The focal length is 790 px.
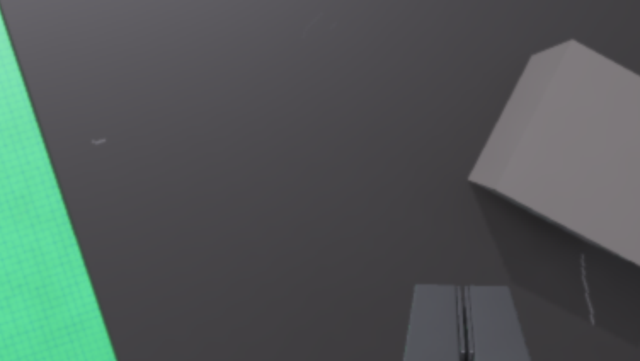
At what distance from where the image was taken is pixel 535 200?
23.1 centimetres

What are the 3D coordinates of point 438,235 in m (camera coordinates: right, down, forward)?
(0.042, 0.020, 0.283)

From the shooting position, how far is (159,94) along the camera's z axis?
282 millimetres

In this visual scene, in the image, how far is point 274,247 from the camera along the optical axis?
28.4 cm

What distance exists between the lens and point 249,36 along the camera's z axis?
28.0cm

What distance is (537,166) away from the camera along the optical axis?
0.23m

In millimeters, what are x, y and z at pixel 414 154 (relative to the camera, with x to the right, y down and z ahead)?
(34, -9, 281)

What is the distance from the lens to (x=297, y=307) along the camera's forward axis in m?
0.28

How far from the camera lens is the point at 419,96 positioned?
11.02 inches

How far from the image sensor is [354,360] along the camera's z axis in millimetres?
286

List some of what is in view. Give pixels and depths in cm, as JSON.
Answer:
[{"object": "block", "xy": [593, 148], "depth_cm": 23.0}]

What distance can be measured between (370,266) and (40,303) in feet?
2.31
